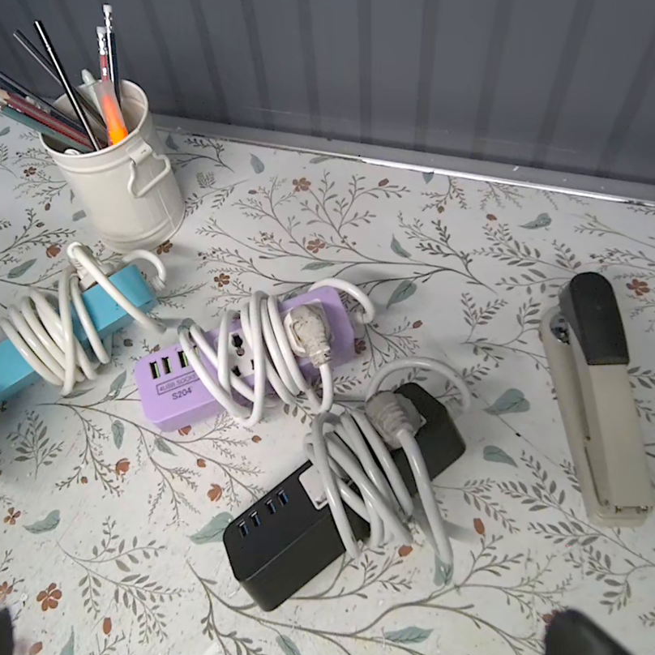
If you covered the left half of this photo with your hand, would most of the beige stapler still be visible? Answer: yes
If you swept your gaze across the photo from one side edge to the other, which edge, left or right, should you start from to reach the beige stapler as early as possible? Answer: right
